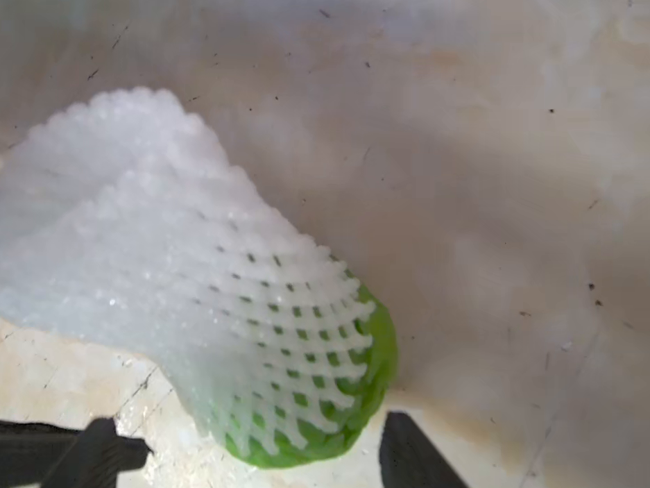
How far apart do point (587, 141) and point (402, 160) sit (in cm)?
6.5

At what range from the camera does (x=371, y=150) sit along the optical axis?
205 mm

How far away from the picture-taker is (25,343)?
0.228 m

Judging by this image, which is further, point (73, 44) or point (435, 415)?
point (73, 44)

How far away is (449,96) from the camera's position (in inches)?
7.93

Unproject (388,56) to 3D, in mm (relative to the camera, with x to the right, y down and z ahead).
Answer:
(27, -79, 209)

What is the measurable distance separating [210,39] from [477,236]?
15.5 centimetres

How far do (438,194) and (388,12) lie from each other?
82mm

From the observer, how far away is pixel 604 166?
188 mm

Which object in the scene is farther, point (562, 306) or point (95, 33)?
point (95, 33)

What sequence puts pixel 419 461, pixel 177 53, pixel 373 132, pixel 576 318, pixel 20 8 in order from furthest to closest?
pixel 20 8 → pixel 177 53 → pixel 373 132 → pixel 576 318 → pixel 419 461

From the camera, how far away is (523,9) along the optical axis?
200 millimetres

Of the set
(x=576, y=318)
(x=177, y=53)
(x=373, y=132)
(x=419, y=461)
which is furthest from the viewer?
(x=177, y=53)

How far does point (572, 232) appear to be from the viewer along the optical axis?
0.187 metres

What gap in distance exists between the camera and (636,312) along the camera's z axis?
181 millimetres

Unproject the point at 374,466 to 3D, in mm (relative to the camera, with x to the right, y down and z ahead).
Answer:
(16, 76, 190)

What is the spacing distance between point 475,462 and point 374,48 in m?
0.157

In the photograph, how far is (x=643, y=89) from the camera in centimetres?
18.9

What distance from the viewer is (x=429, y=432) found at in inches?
7.41

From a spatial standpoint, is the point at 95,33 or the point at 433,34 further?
the point at 95,33

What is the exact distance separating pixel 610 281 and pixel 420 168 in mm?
72

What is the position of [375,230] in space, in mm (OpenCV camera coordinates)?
(19, -7, 201)

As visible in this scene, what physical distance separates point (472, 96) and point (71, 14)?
0.233 meters
